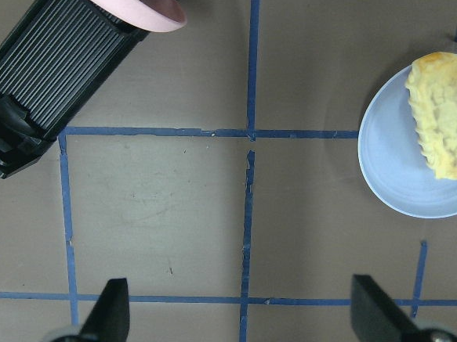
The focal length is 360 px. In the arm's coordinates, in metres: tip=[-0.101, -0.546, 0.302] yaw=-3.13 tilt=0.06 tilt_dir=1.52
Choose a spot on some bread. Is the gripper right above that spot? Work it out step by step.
Bread: at (431, 81)
Going straight down, the gripper lands at: (220, 157)
Gap right in the image ~ 0.227 m
Gap up in the image ~ 0.088 m
Image right, in the arm's axes = (cos(yaw), sin(yaw)) = (cos(-3.13), sin(-3.13)) = (-1.000, -0.012)
Image up, in the arm's axes = (-sin(yaw), cos(yaw)) = (0.012, -1.000)
Move = gap right * image right + gap up * image up = 0.227 * (-1.000, -0.012) + 0.088 * (0.012, -1.000) = (-0.226, -0.091) m
New position = tip + move = (-0.101, -0.546) + (-0.226, -0.091) = (-0.327, -0.637) m
Length of the move = sqrt((-0.226)**2 + (-0.091)**2) = 0.244 m
Lined up (within 0.02 m)? 0.244 >= 0.02, so no
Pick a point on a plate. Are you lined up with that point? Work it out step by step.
Plate: at (397, 173)
Going straight down, the gripper lands at: (220, 157)
Gap right in the image ~ 0.224 m
Gap up in the image ~ -0.025 m
Image right, in the arm's axes = (cos(yaw), sin(yaw)) = (cos(-3.13), sin(-3.13)) = (-1.000, -0.012)
Image up, in the arm's axes = (-sin(yaw), cos(yaw)) = (0.012, -1.000)
Move = gap right * image right + gap up * image up = 0.224 * (-1.000, -0.012) + (-0.025) * (0.012, -1.000) = (-0.224, 0.022) m
New position = tip + move = (-0.101, -0.546) + (-0.224, 0.022) = (-0.325, -0.524) m
Length of the move = sqrt((-0.224)**2 + 0.022**2) = 0.225 m
Lined up (within 0.02 m)? 0.225 >= 0.02, so no
